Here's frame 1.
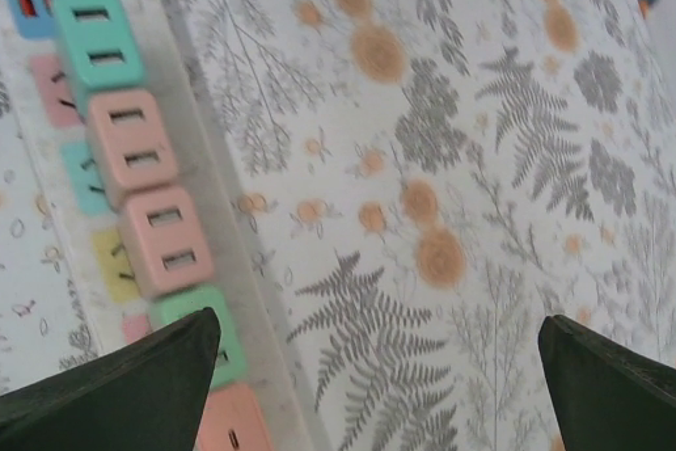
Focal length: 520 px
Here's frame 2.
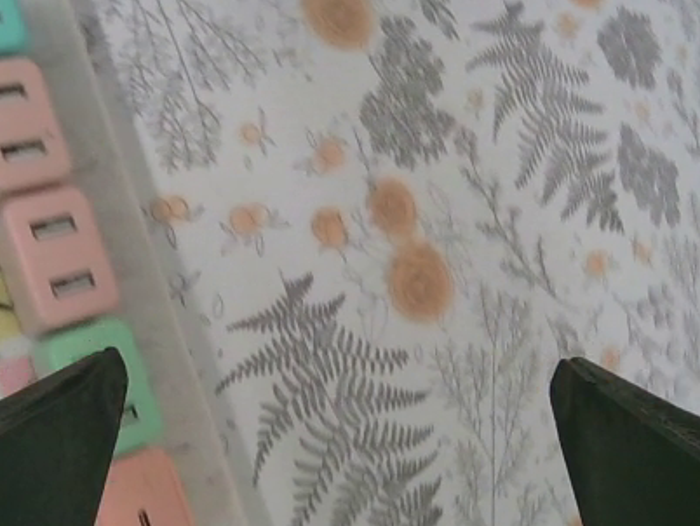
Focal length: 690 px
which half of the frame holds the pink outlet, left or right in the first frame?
left
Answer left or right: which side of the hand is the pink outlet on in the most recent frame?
left
